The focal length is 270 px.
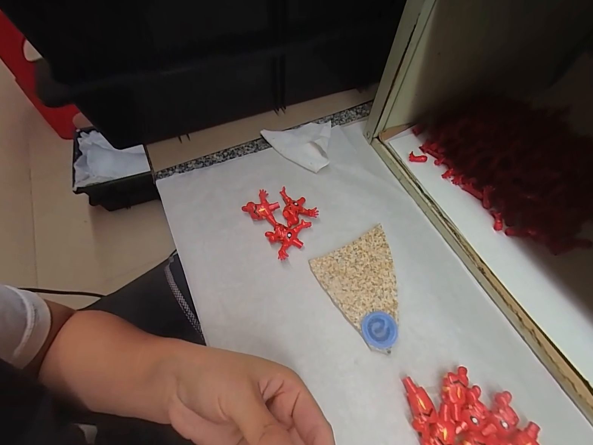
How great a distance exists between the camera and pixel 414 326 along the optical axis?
0.790 feet

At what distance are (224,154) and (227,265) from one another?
0.453ft

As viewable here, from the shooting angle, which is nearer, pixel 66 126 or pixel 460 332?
pixel 460 332

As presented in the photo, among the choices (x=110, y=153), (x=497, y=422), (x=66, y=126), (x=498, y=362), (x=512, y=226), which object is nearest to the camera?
(x=497, y=422)

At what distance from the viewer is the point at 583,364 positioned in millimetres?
210

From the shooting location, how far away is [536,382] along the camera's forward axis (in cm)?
22.2

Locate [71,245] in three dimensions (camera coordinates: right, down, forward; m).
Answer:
(-1.050, 0.107, 1.260)

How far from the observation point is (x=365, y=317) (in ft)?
0.78

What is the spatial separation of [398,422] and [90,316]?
310 mm

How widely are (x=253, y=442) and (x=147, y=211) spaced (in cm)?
139.3

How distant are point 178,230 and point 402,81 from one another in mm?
268

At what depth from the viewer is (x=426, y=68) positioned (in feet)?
0.86

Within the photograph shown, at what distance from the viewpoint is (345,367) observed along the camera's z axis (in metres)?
0.23

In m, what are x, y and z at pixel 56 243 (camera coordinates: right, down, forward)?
(-1.109, 0.097, 1.243)

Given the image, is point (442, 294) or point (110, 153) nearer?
point (442, 294)

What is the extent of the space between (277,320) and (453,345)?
0.15m

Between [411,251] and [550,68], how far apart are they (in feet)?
0.98

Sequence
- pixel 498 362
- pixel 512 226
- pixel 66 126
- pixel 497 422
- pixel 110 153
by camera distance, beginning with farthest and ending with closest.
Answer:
pixel 66 126 > pixel 110 153 > pixel 512 226 > pixel 498 362 > pixel 497 422

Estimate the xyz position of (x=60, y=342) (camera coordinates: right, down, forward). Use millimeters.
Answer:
(-218, 111, 250)

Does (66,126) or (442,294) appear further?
(66,126)

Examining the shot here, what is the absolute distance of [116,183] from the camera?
96.6 cm

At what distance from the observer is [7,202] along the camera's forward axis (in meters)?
1.16

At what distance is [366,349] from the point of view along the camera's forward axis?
233 millimetres
